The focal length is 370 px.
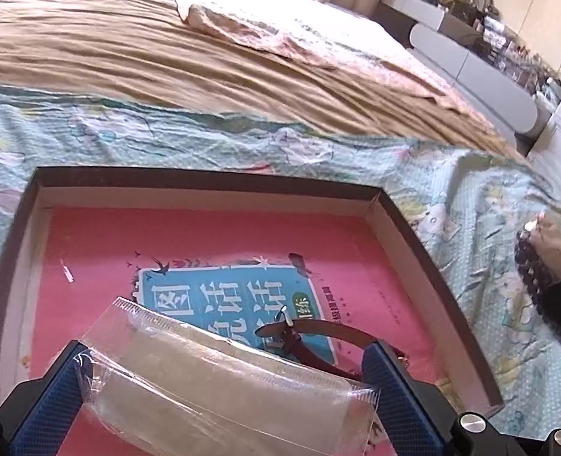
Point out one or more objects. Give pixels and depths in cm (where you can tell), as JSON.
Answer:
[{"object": "dark shallow box", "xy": [418, 251], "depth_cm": 30.1}, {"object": "dark red watch strap", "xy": [316, 348], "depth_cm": 23.3}, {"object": "clear flat plastic bag", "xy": [226, 402]}]

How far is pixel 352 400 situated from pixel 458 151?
58.0 centimetres

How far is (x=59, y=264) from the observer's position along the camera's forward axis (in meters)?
0.21

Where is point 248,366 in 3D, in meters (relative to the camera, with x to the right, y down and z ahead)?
(-0.009, 0.041, 0.105)

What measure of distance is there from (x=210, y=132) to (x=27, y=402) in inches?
14.23

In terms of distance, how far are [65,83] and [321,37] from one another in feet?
2.35

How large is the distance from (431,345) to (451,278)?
0.280ft

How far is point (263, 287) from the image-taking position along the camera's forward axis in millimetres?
255

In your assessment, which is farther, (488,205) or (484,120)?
(484,120)

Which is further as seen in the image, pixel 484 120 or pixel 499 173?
pixel 484 120

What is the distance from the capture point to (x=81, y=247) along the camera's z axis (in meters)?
0.23

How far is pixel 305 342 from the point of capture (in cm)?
23.3

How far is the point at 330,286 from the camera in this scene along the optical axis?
0.909 feet

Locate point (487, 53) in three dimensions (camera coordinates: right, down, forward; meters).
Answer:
(1.277, -1.046, 1.799)

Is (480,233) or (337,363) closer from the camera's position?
(337,363)

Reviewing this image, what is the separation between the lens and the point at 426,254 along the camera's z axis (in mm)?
293

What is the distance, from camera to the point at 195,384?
0.325 ft

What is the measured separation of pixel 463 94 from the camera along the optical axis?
1.68 m
